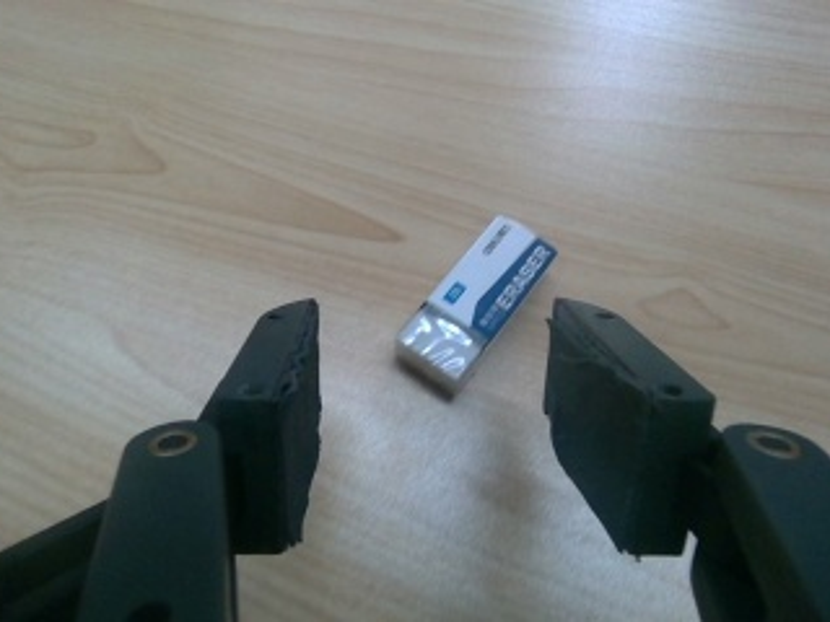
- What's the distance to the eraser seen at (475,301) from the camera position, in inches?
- About 5 inches.
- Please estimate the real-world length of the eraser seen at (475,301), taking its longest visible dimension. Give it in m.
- About 0.04 metres.
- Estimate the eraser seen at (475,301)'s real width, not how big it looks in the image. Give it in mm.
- About 17 millimetres.
